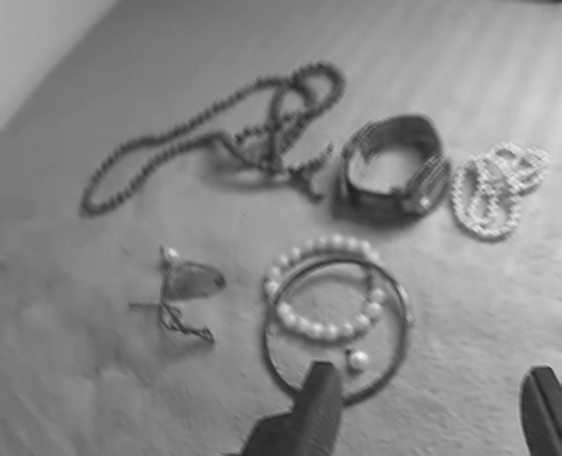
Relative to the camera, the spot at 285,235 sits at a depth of 27 centimeters.
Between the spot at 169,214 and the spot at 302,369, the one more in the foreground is the spot at 302,369.
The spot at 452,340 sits 20 centimeters from the camera.
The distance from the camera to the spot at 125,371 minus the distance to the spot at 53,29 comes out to -27 centimeters.
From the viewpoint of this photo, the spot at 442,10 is 35 centimeters away.
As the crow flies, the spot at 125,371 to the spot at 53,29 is 46 centimeters.
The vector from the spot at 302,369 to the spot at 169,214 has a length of 14 centimeters.
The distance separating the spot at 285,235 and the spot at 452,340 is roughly 11 centimeters.
